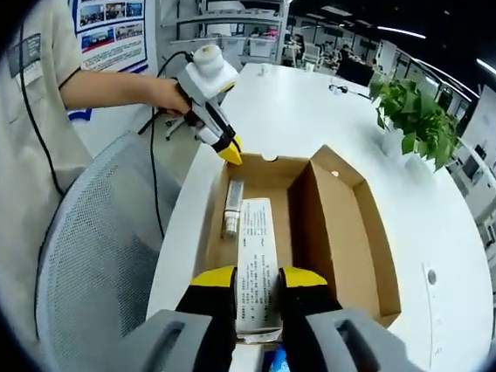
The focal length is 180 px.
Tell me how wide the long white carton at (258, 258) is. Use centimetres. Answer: 2.6 centimetres.
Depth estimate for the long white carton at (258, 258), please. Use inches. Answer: 4.6 inches.
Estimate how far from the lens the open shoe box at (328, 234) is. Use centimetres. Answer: 23.0 centimetres.
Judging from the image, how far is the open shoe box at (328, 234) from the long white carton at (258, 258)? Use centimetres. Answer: 14.8 centimetres.
